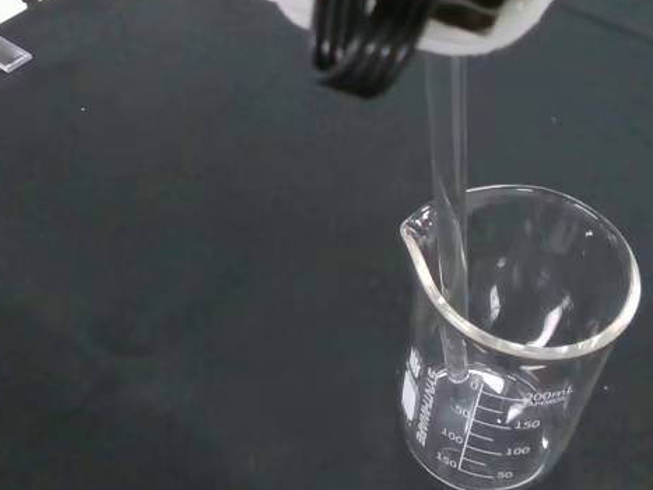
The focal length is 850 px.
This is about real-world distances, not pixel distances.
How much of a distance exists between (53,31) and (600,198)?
1.055 ft

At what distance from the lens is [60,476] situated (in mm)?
317

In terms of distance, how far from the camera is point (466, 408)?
0.274 m

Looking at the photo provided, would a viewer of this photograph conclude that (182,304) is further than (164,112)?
No

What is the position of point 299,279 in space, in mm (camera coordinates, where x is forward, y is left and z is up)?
(380, 12, -15)

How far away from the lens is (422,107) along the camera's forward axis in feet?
1.509

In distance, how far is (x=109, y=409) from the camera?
1.102 feet

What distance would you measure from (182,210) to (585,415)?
0.659ft

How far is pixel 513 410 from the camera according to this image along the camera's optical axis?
268 millimetres

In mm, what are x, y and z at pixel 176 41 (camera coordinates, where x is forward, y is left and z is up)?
(497, 87, 119)

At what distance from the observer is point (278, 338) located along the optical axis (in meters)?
0.359

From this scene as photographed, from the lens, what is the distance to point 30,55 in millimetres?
486

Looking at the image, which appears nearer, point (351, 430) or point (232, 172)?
point (351, 430)

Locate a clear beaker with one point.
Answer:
(520, 340)

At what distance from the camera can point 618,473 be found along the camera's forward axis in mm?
321

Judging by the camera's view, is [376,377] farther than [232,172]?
No

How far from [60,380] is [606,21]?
372 mm

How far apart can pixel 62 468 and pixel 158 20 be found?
0.949ft
